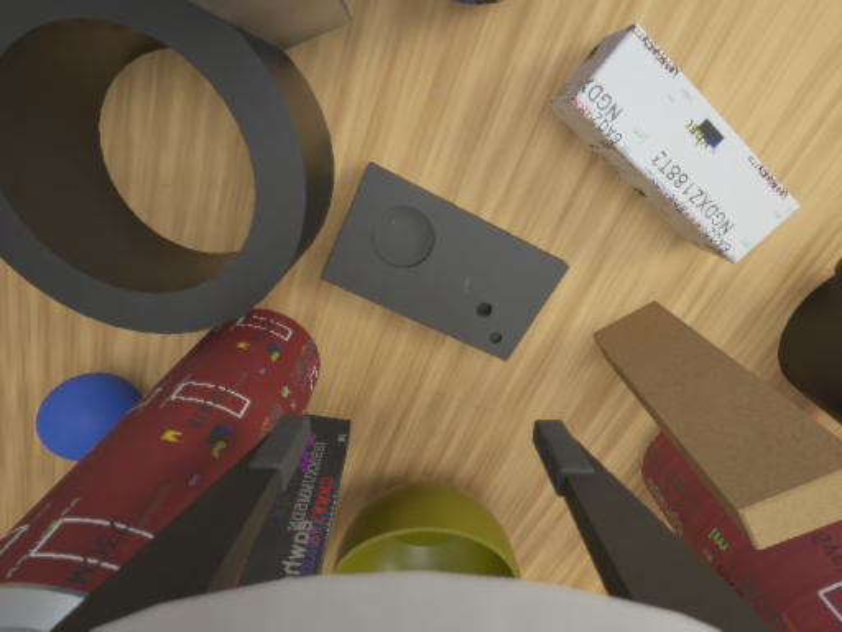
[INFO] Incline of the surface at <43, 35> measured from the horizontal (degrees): 89
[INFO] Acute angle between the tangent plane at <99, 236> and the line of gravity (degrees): 0
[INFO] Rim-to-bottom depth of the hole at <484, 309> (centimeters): 0.8
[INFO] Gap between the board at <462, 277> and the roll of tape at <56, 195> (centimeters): 0.8
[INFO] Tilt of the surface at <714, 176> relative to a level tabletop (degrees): 0
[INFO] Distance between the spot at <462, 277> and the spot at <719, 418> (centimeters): 10.1
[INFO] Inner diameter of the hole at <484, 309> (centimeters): 0.7
